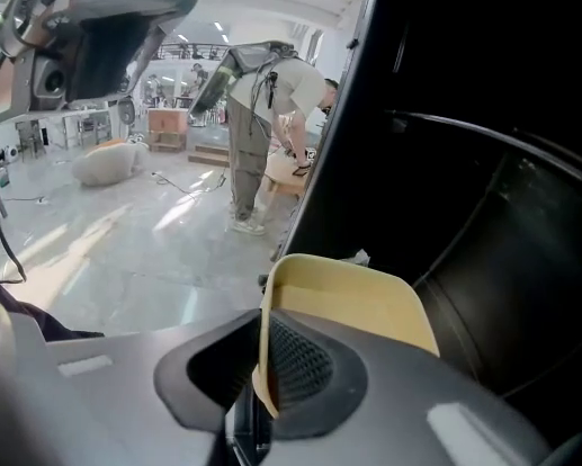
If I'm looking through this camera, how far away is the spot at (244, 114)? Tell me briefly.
Estimated at 76.2 centimetres.
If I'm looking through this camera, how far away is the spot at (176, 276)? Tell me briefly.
Estimated at 77.3 centimetres.
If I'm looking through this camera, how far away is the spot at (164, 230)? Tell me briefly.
Estimated at 98.0 centimetres.
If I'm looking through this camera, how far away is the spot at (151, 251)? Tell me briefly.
Estimated at 81.9 centimetres.
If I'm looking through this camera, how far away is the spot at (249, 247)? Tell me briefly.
Estimated at 110.6 centimetres.
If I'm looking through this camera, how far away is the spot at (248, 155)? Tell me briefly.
Estimated at 89.1 centimetres.
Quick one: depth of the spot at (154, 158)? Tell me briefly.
It's about 189.0 centimetres away.
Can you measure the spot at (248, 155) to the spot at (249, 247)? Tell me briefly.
Around 57.6 centimetres.
